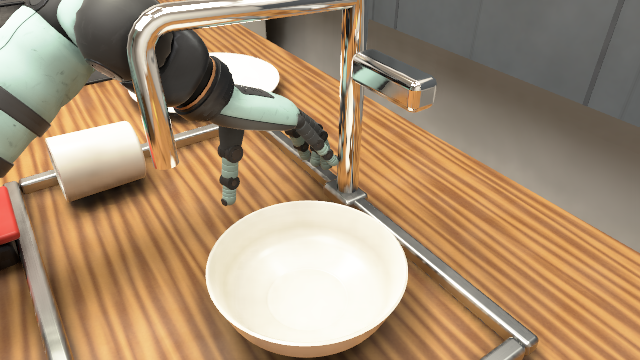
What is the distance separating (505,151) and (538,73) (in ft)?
1.82

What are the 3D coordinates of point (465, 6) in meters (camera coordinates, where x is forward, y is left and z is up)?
(0.923, -0.275, 0.328)

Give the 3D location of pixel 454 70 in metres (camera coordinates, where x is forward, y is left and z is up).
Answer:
(1.428, -0.393, 0.320)

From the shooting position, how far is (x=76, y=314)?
0.46 meters

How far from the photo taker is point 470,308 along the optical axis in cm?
45.9

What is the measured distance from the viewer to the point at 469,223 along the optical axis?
0.57 m

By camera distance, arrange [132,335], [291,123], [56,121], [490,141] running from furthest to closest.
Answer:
[490,141] > [56,121] > [291,123] > [132,335]

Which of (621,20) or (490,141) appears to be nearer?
(621,20)

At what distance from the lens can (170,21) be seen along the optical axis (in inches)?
14.44

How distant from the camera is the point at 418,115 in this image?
5.311 feet

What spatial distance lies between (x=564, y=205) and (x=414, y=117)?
1.841 feet

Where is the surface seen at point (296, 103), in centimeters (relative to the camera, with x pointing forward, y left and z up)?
(82.5, 4.0, 12.9)

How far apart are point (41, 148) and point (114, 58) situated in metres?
0.40

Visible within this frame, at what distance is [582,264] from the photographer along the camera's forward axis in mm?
516

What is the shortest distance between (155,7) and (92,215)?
0.31 m

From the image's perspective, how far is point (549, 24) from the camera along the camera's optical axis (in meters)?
0.80

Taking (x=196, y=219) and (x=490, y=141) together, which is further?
(x=490, y=141)

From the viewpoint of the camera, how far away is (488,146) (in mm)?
1414

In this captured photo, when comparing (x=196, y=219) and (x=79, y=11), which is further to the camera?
(x=196, y=219)

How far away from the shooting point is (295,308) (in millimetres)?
457

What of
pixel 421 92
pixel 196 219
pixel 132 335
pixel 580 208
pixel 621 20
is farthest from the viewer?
pixel 580 208

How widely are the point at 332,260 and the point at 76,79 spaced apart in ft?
0.97

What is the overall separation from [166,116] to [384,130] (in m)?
0.42
